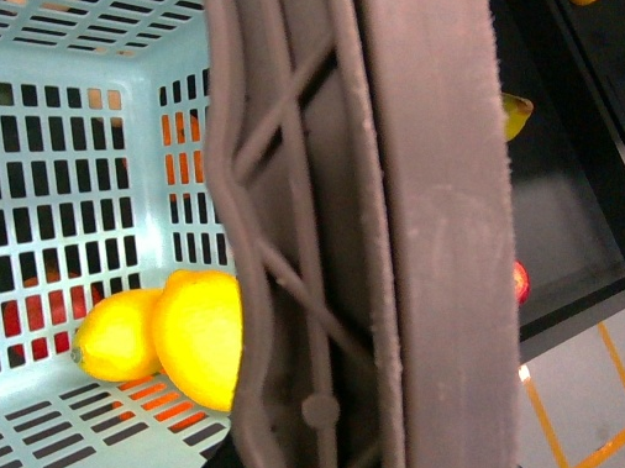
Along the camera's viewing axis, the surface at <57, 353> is 32 centimetres out.
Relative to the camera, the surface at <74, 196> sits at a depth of 32 centimetres.
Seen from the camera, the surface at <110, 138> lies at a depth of 33 centimetres.
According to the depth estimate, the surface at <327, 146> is 8 centimetres from the camera.
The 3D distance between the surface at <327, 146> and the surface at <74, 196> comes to 29 centimetres.
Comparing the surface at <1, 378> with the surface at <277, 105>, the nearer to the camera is the surface at <277, 105>.
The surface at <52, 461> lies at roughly 25 centimetres from the camera.
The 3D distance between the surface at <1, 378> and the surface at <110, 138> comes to 17 centimetres.
